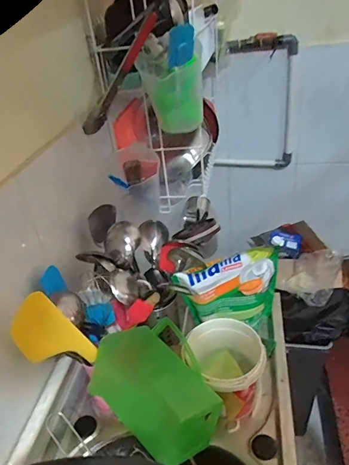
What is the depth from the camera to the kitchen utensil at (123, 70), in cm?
67.8
